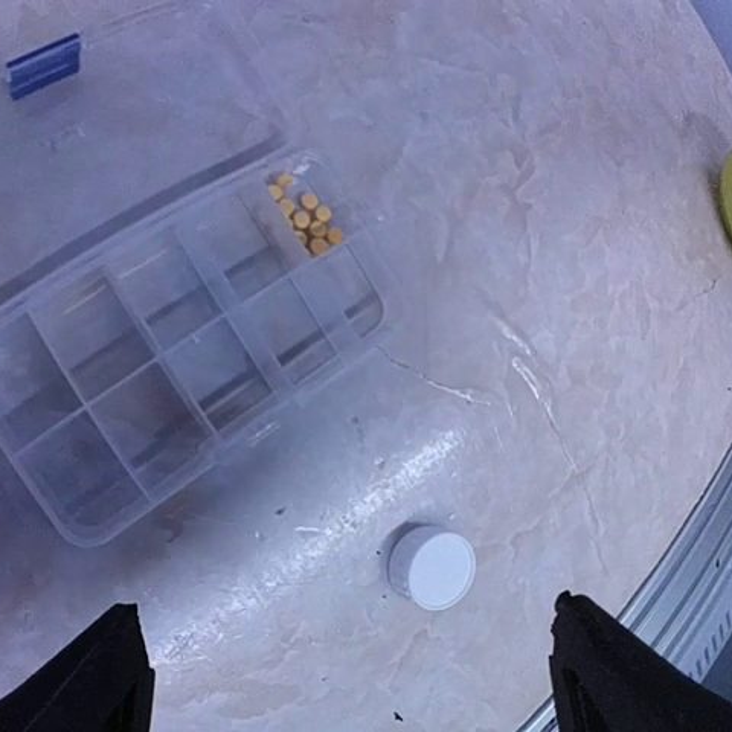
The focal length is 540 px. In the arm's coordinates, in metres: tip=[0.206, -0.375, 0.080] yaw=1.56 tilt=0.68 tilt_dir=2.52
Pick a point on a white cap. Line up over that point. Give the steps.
White cap: at (430, 563)
Spot straight below the gripper: (248, 549)
Gap right in the picture ≈ 0.060 m
Gap up in the picture ≈ -0.010 m
Picture right, in the arm's axes = (cos(yaw), sin(yaw)) = (cos(1.56), sin(1.56)) = (0.011, 1.000)
Picture up, in the arm's axes = (-sin(yaw), cos(yaw)) = (-1.000, 0.011)
Move = gap right × picture right + gap up × picture up = 0.060 × (0.011, 1.000) + (-0.010) × (-1.000, 0.011) = (0.011, 0.060) m
Goal = tip + move = (0.206, -0.375) + (0.011, 0.060) = (0.217, -0.315) m
Length of the move = √(0.011² + 0.060²) = 0.061 m
Lined up to begin with (within 0.02 m)? 0.061 ≥ 0.02, so no
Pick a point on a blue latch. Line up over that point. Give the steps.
Blue latch: at (41, 67)
Spot straight below the gripper: (248, 549)
Gap right in the picture ≈ -0.074 m
Gap up in the picture ≈ 0.147 m
Picture right, in the arm's axes = (cos(yaw), sin(yaw)) = (cos(1.56), sin(1.56)) = (0.011, 1.000)
Picture up, in the arm's axes = (-sin(yaw), cos(yaw)) = (-1.000, 0.011)
Move = gap right × picture right + gap up × picture up = -0.074 × (0.011, 1.000) + 0.147 × (-1.000, 0.011) = (-0.148, -0.072) m
Goal = tip + move = (0.206, -0.375) + (-0.148, -0.072) = (0.058, -0.447) m
Length of the move = √((-0.148)² + (-0.072)²) = 0.165 m
Lined up to begin with (within 0.02 m)? 0.165 ≥ 0.02, so no
